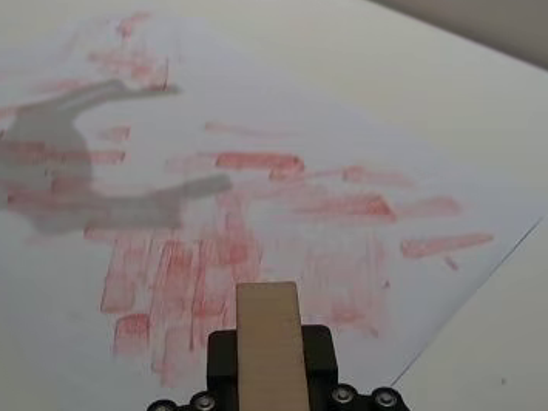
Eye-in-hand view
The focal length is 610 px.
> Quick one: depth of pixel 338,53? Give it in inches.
14in
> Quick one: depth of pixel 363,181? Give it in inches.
11in
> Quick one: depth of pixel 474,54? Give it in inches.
15in
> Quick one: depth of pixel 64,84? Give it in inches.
13in
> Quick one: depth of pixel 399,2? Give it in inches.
16in
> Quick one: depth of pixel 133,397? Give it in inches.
8in
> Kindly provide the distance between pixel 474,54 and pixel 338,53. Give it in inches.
3in
